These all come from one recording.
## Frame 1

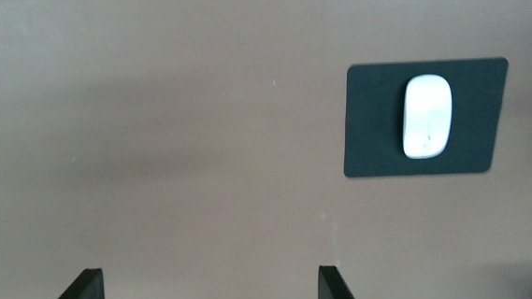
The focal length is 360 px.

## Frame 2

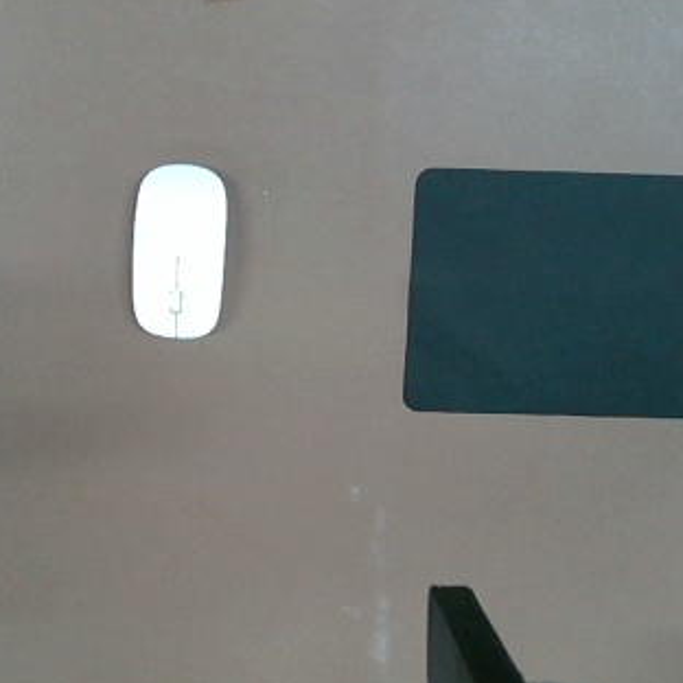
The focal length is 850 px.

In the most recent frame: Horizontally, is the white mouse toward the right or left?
left
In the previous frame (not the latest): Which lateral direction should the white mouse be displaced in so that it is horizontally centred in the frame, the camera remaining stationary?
left
